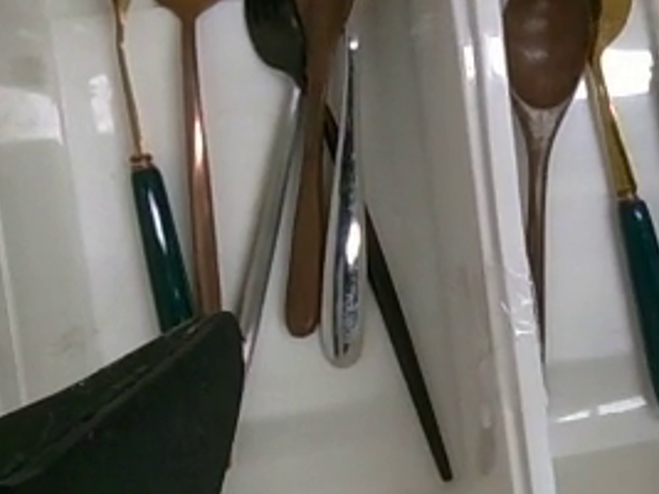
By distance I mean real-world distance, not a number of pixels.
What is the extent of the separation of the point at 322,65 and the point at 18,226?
0.106 m

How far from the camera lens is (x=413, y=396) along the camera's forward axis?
35.1cm

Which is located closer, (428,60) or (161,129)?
(428,60)

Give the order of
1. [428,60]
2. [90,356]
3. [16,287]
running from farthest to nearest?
1. [90,356]
2. [428,60]
3. [16,287]

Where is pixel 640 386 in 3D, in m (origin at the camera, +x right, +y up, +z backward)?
(0.116, -0.053, -0.351)

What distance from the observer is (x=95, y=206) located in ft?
1.142

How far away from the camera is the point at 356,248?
340mm

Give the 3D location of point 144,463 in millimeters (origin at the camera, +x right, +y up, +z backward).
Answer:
(-21, -25, -117)

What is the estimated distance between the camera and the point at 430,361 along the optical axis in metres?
0.351

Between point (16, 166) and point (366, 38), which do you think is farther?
point (366, 38)

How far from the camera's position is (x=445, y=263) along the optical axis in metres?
0.337

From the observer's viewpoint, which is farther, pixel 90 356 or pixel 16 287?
pixel 90 356

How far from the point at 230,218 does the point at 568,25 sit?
13.5cm

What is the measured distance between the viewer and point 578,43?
32.6 cm

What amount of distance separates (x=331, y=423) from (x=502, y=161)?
0.450ft

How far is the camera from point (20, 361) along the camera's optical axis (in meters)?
0.281

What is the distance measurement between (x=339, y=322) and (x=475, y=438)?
0.064 metres

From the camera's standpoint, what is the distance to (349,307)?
0.344 metres

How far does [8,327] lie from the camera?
10.84 inches

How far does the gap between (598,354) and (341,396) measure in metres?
0.096

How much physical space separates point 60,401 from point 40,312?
19.8 centimetres

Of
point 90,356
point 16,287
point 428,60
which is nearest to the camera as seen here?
point 16,287

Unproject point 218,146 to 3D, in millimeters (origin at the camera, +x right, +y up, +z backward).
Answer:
(-37, 35, -346)
